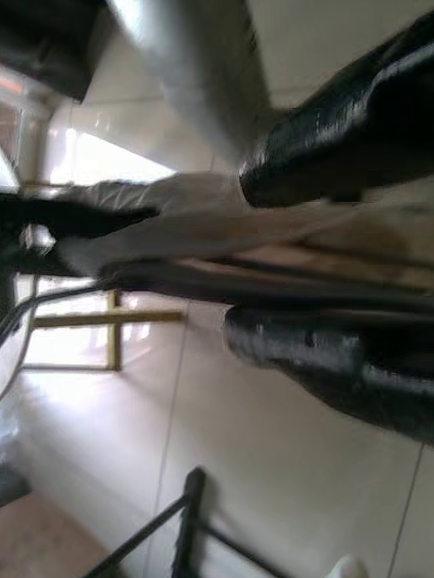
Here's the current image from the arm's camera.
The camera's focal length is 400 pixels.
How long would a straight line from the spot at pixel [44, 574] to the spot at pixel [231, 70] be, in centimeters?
128.1 cm

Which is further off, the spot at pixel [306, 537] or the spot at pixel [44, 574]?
The spot at pixel [44, 574]

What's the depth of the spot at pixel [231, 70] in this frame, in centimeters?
37.3 cm

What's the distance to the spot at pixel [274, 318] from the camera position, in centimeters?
7.8 cm

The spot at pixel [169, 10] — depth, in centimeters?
31.6 cm

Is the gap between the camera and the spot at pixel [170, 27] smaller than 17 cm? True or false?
False

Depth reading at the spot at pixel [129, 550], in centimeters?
72.7 cm

